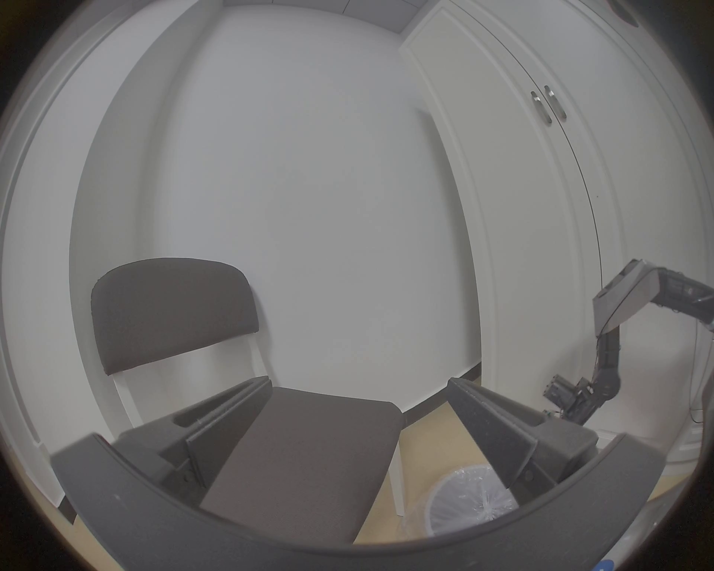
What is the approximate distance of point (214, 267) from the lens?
0.41 m

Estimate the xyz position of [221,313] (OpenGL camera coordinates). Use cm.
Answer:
(-31.2, -6.2, -39.1)

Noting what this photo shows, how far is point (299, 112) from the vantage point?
0.56m

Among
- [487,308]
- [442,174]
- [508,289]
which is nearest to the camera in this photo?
[508,289]

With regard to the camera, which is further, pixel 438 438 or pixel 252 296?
pixel 438 438

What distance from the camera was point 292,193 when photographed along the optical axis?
0.56m

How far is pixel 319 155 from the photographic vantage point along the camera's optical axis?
595 millimetres

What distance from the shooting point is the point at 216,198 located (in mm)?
468

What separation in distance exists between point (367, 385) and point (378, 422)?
0.39 m

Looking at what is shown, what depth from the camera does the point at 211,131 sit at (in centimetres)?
44.1

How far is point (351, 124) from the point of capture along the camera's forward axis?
2.115 feet

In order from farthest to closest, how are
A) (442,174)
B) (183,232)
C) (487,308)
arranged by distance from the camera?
(442,174) → (487,308) → (183,232)

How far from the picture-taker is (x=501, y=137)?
1.249 feet

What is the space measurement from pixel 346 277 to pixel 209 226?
1.478 feet

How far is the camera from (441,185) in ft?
2.73

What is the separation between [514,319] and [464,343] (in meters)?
0.43

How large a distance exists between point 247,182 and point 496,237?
0.79 metres

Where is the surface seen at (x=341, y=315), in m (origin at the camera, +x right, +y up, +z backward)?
(-0.049, -0.093, -0.625)

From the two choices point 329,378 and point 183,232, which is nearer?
point 183,232

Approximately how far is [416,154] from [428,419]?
1.23 m

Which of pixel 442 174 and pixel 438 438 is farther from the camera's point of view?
pixel 442 174

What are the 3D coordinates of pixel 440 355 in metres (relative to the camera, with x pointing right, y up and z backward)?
(0.382, -0.315, -0.808)

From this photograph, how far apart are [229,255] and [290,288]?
7.96 inches
